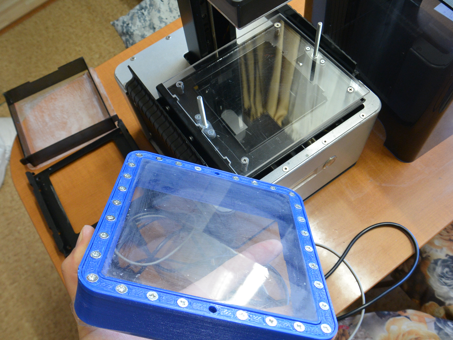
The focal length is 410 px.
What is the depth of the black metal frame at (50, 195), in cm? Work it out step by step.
Opposite edges: (39, 205), (138, 148)
Physical span ≈ 19.9 cm
Span in pixels = √((138 - 39)² + (205 - 148)²) = 114 px
Depth = focal length · physical span / span in pixels = 410 · 19.9 / 114 = 71.6 cm
